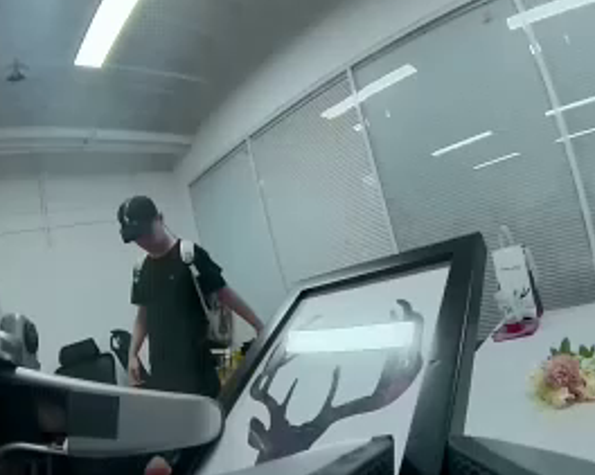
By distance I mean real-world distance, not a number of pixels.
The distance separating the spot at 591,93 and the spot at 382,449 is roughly 1.82 m.
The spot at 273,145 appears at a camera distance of 2.73 m.
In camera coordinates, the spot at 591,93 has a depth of 1.13 m.
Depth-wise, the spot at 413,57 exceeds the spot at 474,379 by 1.12 m.
